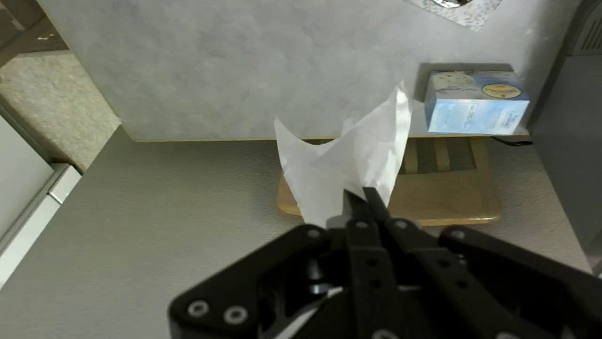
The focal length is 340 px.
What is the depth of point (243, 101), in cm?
70.1
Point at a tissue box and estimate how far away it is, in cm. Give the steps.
Position in the image: (477, 100)
Edges: (476, 71), (476, 133)
Apparent size = 133 - 71 = 62 px
Actual size ≈ 9.8 cm
Depth = focal length · actual size / apparent size = 340 · 9.8 / 62 = 53.7 cm
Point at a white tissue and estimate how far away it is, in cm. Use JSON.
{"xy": [348, 164], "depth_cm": 17.5}
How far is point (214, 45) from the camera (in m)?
0.61
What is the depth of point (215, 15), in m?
0.57
